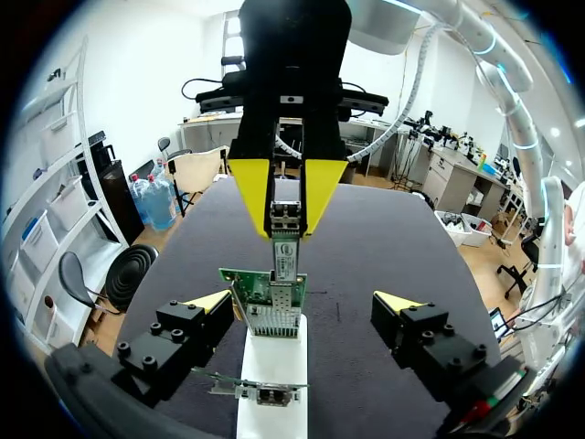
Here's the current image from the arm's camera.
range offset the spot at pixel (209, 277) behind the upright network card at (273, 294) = 0.150 m
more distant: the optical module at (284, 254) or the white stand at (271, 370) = The white stand
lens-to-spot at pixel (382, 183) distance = 2.458 m
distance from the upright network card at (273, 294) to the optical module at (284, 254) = 0.050 m
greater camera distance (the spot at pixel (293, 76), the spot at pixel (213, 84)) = The spot at pixel (213, 84)
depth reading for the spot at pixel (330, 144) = 0.100 m
